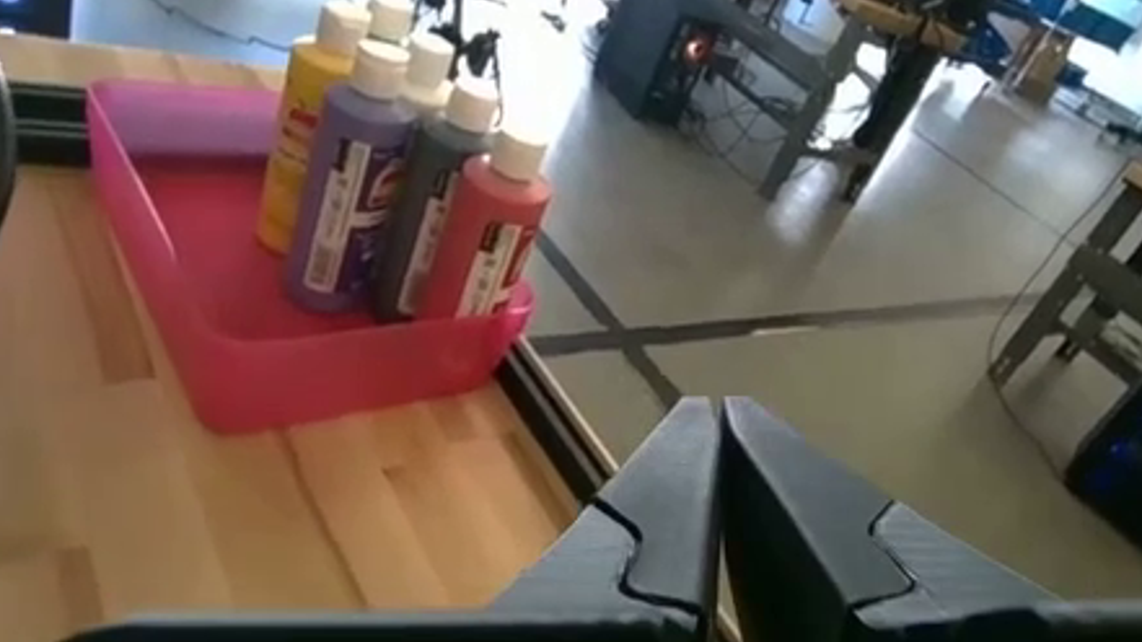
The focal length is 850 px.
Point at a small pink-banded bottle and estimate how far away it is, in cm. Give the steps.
Pixel: (501, 198)
Opposite edges: (457, 315), (524, 135)
Span in the image = √((524 - 457)² + (315 - 135)²) = 192 px
True span ≈ 10.7 cm
Depth = focal length × true span / span in the image = 850 × 10.7 / 192 = 47.4 cm
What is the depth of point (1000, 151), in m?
5.174
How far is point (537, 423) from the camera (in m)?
0.503
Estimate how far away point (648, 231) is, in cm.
274.6
